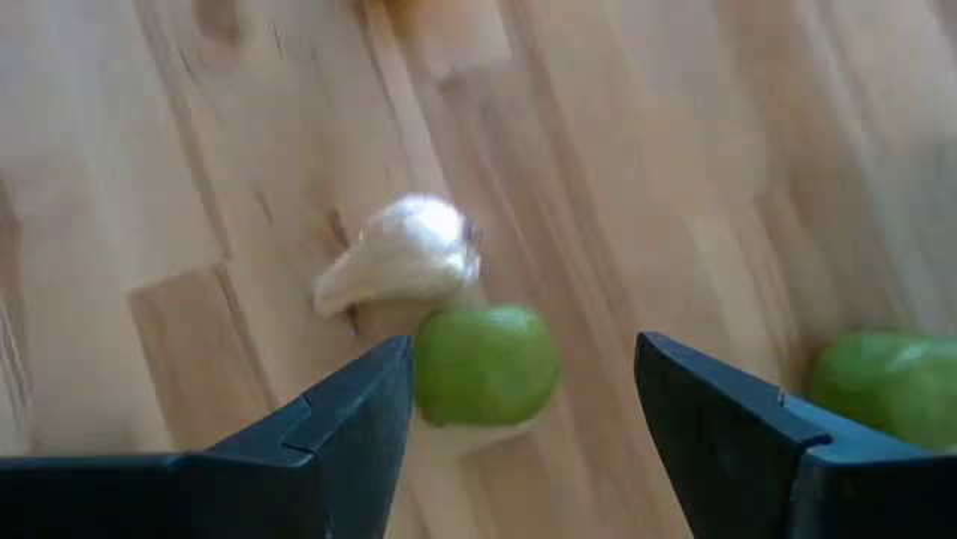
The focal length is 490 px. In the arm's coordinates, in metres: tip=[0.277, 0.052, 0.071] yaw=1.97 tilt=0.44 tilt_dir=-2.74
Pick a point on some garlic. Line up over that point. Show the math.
Garlic: pixel (413, 261)
Where the gripper would land: (520, 340)
Offset right in the picture ≈ -0.035 m
Offset up in the picture ≈ 0.026 m
Picture right, in the arm's axes = (cos(yaw), sin(yaw)) = (cos(1.97), sin(1.97)) = (-0.389, 0.921)
Picture up, in the arm's axes = (-sin(yaw), cos(yaw)) = (-0.921, -0.389)
Move = offset right × picture right + offset up × picture up = -0.035 × (-0.389, 0.921) + 0.026 × (-0.921, -0.389) = (-0.010, -0.042) m
Target = tip + move = (0.277, 0.052) + (-0.010, -0.042) = (0.267, 0.010) m
Length of the move = √((-0.010)² + (-0.042)²) = 0.043 m
Lined up already (within 0.02 m)? 0.043 ≥ 0.02, so no
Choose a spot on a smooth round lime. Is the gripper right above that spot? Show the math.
Smooth round lime: pixel (483, 352)
Where the gripper would land: (520, 340)
Offset right in the picture ≈ -0.012 m
Offset up in the picture ≈ -0.003 m
Picture right, in the arm's axes = (cos(yaw), sin(yaw)) = (cos(1.97), sin(1.97)) = (-0.389, 0.921)
Picture up, in the arm's axes = (-sin(yaw), cos(yaw)) = (-0.921, -0.389)
Move = offset right × picture right + offset up × picture up = -0.012 × (-0.389, 0.921) + (-0.003) × (-0.921, -0.389) = (0.007, -0.010) m
Target = tip + move = (0.277, 0.052) + (0.007, -0.010) = (0.284, 0.042) m
Length of the move = √(0.007² + (-0.010)²) = 0.012 m
Lined up (within 0.02 m)? 0.012 < 0.02, so yes
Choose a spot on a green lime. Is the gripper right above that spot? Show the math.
Green lime: pixel (885, 373)
Where the gripper would land: (520, 340)
Offset right in the picture ≈ 0.124 m
Offset up in the picture ≈ -0.012 m
Picture right, in the arm's axes = (cos(yaw), sin(yaw)) = (cos(1.97), sin(1.97)) = (-0.389, 0.921)
Picture up, in the arm's axes = (-sin(yaw), cos(yaw)) = (-0.921, -0.389)
Move = offset right × picture right + offset up × picture up = 0.124 × (-0.389, 0.921) + (-0.012) × (-0.921, -0.389) = (-0.037, 0.119) m
Target = tip + move = (0.277, 0.052) + (-0.037, 0.119) = (0.240, 0.171) m
Length of the move = √((-0.037)² + 0.119²) = 0.125 m
Lined up (within 0.02 m)? 0.125 ≥ 0.02, so no
